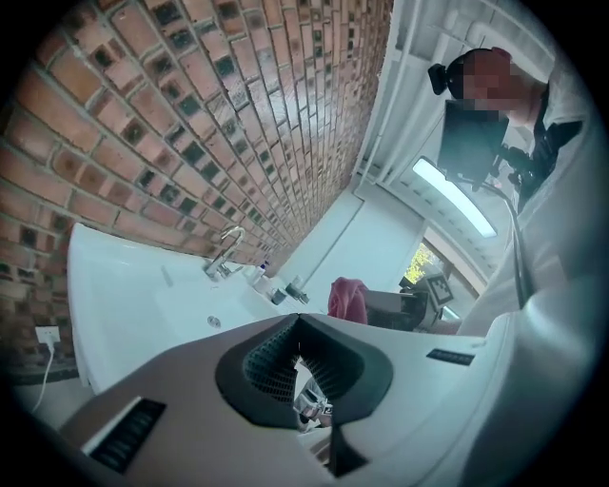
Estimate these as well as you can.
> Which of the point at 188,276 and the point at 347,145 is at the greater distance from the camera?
The point at 347,145
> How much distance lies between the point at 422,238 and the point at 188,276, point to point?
267.7 cm
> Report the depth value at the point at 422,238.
182.3 cm
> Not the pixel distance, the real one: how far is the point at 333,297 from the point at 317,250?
169.0 cm
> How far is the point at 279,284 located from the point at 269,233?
73.7 cm
